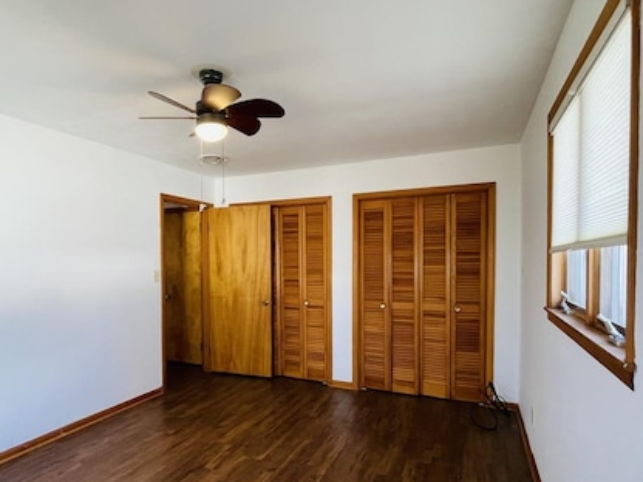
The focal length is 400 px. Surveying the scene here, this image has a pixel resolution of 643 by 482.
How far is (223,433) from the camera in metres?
3.02

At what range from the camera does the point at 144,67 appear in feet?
6.76

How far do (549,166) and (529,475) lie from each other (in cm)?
189

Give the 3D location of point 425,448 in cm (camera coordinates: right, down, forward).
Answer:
(73, 151, 290)

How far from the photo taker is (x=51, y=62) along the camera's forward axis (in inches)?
77.6

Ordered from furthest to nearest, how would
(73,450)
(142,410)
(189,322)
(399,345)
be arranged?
(189,322)
(399,345)
(142,410)
(73,450)

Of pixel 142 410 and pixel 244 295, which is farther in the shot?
pixel 244 295

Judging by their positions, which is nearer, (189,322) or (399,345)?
(399,345)

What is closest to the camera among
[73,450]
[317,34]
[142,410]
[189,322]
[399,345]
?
[317,34]

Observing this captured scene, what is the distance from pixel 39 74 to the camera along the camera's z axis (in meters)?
2.09

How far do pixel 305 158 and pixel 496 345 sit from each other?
255 centimetres

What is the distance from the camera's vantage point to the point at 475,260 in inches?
156

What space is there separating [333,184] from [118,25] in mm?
2919

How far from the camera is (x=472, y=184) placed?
3978mm

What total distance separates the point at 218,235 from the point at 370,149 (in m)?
2.10

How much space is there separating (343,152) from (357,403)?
94.8 inches

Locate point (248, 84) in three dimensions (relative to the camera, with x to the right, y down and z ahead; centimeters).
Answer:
(-44, -89, 232)

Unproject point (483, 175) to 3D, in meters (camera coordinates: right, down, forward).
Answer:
(1.47, -0.59, 3.98)

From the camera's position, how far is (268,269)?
458 cm

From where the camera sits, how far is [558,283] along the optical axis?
2309 mm

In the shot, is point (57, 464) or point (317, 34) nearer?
point (317, 34)

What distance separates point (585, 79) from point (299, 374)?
380 cm

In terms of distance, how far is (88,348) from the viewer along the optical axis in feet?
10.3
